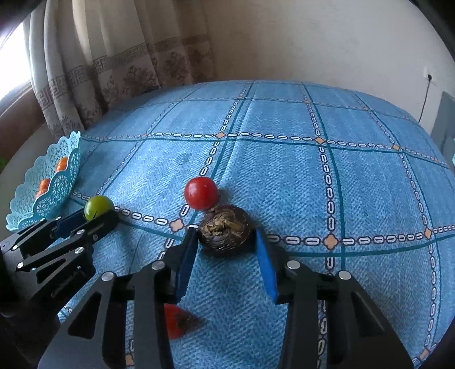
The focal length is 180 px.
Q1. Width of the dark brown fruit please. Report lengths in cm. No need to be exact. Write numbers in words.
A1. Three centimetres.

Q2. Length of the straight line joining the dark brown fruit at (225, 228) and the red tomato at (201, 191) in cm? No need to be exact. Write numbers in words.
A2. Four centimetres.

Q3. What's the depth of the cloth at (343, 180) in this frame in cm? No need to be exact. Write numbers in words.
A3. Fifteen centimetres.

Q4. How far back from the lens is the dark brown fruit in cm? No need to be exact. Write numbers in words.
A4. Twelve centimetres.

